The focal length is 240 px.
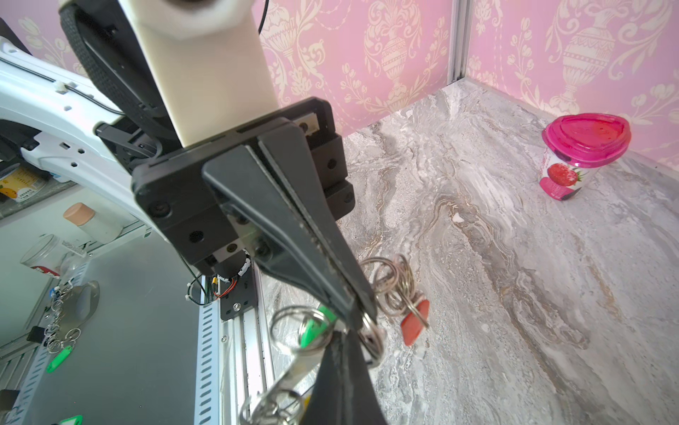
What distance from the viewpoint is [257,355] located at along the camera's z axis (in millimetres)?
389

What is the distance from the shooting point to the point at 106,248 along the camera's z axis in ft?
2.184

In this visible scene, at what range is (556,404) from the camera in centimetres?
27.0

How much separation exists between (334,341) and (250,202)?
55mm

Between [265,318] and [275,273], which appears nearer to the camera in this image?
[275,273]

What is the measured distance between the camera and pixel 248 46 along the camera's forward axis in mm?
99

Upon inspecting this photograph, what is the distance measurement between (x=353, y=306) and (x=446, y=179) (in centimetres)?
48.9

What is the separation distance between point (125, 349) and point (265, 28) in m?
0.680

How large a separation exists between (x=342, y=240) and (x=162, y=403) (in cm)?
50.0

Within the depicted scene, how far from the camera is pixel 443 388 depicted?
30.4 cm

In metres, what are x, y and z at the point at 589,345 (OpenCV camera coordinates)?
(0.304, 0.160, 0.292)

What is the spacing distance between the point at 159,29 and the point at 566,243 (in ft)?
1.677

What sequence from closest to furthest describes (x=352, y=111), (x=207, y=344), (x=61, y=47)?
(x=207, y=344) < (x=61, y=47) < (x=352, y=111)

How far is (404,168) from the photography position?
21.77 inches

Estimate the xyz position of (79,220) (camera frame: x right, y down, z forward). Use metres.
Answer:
(-0.694, 0.035, 0.630)

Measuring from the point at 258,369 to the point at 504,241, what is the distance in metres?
0.442

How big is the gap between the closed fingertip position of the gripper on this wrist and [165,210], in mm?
87

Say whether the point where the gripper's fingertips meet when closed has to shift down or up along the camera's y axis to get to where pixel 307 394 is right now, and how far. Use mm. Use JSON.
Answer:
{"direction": "down", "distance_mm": 122}

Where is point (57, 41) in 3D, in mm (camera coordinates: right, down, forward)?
(-526, -285, 442)

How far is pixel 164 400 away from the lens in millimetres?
383

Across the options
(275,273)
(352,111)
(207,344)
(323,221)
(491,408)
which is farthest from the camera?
(352,111)

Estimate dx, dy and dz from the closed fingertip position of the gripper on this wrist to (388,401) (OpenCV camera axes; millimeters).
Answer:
(62, 187, 216)

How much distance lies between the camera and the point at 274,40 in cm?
55.4

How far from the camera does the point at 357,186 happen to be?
1.831 ft

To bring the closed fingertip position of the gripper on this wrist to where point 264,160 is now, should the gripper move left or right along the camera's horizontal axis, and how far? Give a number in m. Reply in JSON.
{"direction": "left", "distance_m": 0.032}

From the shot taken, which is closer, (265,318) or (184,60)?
(184,60)
